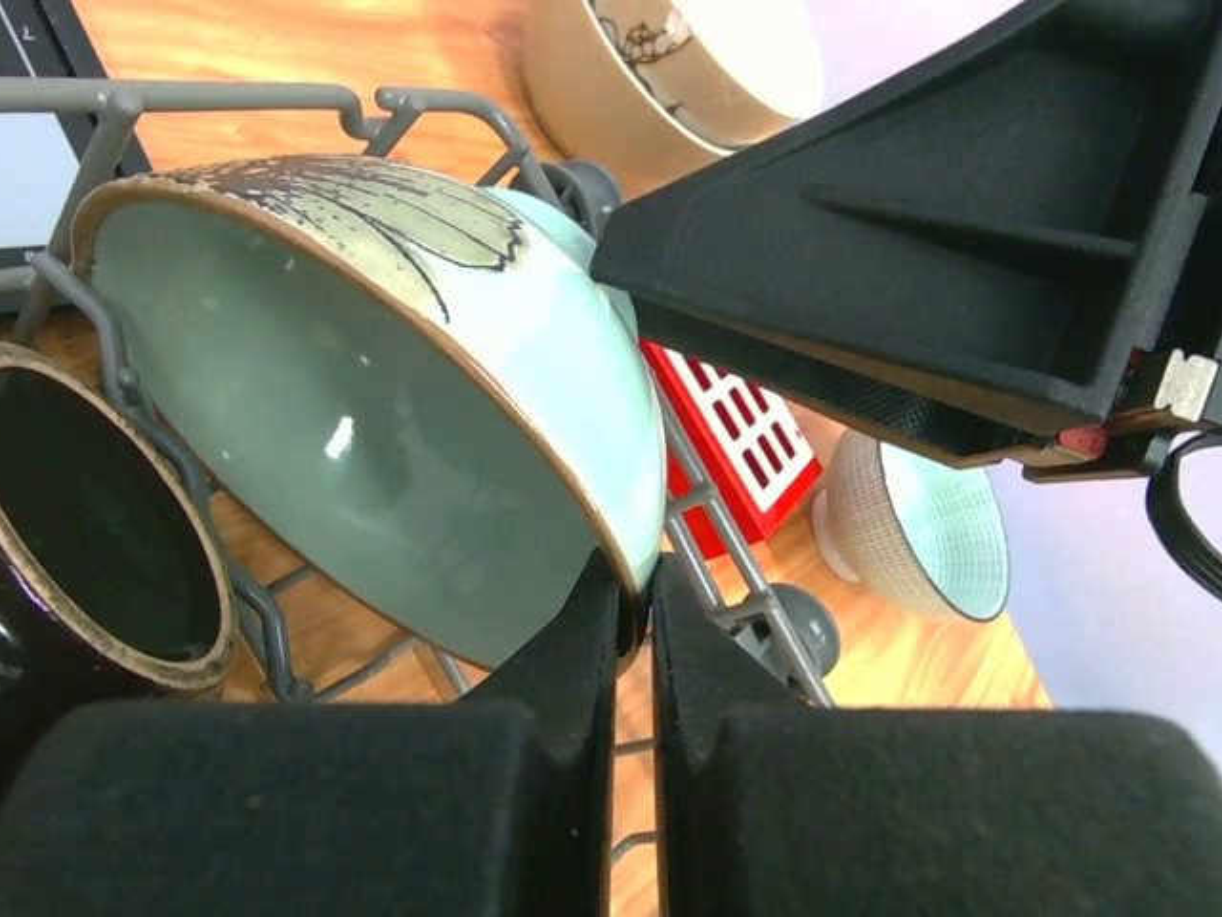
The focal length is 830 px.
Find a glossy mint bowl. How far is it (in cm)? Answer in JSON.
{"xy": [380, 348], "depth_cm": 16.7}
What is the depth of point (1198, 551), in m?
0.143
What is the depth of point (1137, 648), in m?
0.533
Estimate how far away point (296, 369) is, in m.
0.169
